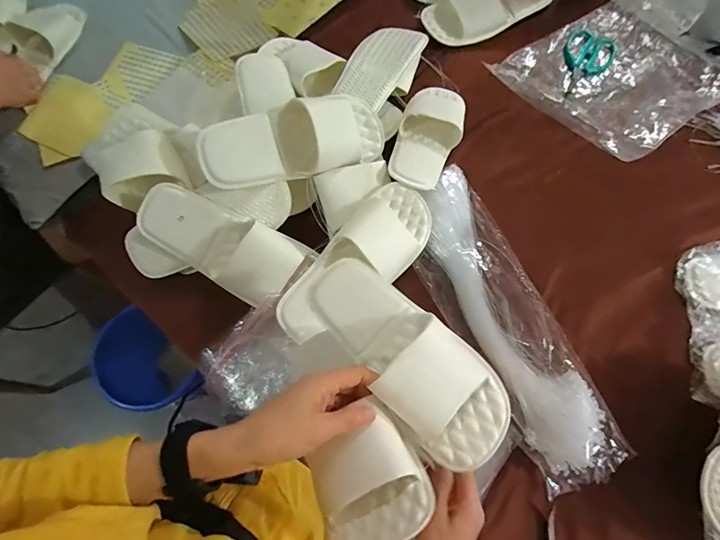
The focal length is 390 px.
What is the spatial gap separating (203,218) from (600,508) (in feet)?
2.15

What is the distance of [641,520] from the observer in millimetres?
500

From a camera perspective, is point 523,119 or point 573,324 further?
point 523,119

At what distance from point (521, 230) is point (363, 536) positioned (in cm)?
48.9

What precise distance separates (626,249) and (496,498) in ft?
1.35

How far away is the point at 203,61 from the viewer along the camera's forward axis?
2.656 feet

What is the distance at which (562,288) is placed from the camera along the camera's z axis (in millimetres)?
592

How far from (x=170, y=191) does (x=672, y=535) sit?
0.79m

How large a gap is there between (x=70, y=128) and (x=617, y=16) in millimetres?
1067

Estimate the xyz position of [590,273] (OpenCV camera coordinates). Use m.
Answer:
(0.351, 0.005, 0.599)

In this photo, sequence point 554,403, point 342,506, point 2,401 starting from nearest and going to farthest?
1. point 342,506
2. point 554,403
3. point 2,401

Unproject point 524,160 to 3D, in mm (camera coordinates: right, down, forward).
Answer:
(276, -184, 661)

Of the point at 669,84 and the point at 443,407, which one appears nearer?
the point at 443,407

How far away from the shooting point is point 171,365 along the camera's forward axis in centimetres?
114.9

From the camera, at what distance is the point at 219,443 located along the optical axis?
314mm

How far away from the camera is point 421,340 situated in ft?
1.20

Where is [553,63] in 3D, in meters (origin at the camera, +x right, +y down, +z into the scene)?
(0.342, -0.364, 0.696)

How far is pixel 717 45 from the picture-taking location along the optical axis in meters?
0.82

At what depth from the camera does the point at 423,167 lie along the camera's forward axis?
0.60 m

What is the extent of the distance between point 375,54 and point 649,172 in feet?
1.58

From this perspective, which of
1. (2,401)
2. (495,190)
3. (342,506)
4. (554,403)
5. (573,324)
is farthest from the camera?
(2,401)

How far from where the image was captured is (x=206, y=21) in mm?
908

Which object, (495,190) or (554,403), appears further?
(495,190)
